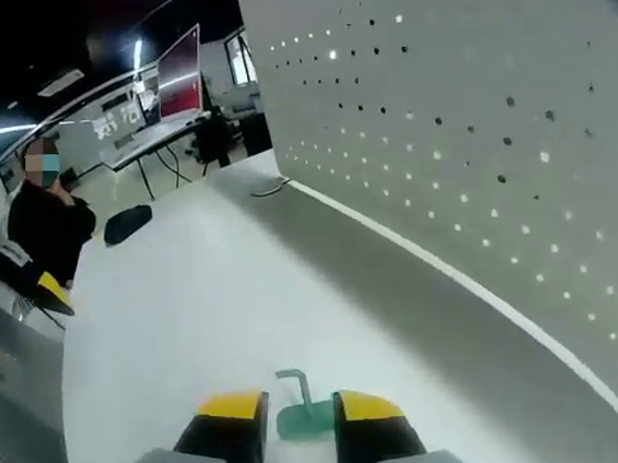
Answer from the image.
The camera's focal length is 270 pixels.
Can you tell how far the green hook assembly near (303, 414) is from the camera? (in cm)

Around 13.2 cm.

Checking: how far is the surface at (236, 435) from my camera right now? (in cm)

Around 5.8 cm.

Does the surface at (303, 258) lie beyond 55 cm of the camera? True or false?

False.

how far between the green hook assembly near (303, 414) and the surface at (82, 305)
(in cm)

Around 31.5 cm.

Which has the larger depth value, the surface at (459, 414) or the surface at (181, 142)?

The surface at (181, 142).

